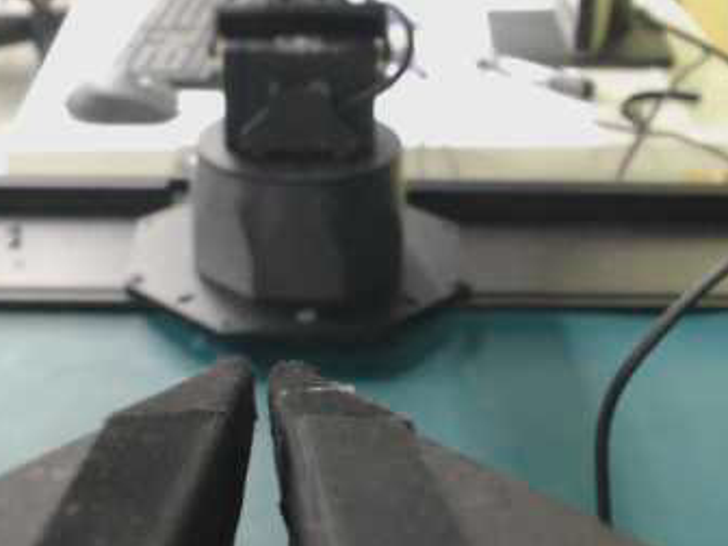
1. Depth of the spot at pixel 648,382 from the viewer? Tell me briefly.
Its depth is about 76.2 centimetres.
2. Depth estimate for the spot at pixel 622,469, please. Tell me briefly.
Estimated at 68.7 centimetres.
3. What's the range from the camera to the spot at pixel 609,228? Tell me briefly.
Roughly 93.4 centimetres from the viewpoint.
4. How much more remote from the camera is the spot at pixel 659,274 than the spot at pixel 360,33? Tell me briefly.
19.1 centimetres.
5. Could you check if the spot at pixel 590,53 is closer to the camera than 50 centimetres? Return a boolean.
false
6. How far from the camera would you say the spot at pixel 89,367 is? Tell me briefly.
Somewhere near 74.4 centimetres.
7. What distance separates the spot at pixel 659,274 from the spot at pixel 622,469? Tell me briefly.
It comes to 21.8 centimetres.
